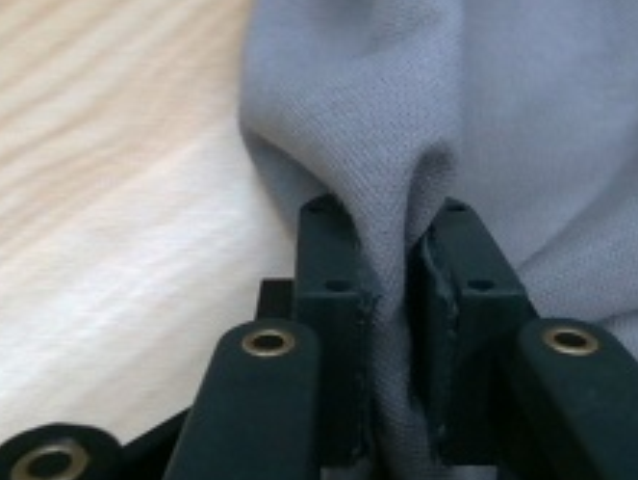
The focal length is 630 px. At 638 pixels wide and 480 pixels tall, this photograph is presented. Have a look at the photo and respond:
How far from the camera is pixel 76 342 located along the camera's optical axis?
11.6cm

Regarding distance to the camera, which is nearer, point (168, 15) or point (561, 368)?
point (561, 368)

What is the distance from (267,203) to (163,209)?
0.070 ft

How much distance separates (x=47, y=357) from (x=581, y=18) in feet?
0.439

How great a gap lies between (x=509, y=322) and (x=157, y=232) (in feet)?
0.240

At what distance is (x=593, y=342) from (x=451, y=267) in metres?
0.021

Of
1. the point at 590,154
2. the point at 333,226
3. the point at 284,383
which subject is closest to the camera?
the point at 284,383

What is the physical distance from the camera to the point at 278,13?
132 mm

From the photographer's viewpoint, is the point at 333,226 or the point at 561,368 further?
the point at 333,226

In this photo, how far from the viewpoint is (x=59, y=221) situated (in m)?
0.126

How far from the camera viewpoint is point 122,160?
131 mm

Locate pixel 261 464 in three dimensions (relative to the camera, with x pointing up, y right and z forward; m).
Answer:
(-0.021, -0.005, 0.057)

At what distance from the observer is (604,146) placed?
124 millimetres

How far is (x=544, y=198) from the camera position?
4.55 inches

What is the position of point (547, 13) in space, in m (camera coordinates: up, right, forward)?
(0.051, 0.051, 0.141)

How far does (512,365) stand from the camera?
75mm

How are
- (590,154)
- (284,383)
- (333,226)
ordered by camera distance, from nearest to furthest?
(284,383) < (333,226) < (590,154)

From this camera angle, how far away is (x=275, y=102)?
0.110 m

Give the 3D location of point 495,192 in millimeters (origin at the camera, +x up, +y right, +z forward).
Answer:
(9, 32, 115)

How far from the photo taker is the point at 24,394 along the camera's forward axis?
0.113m

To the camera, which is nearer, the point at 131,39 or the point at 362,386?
the point at 362,386
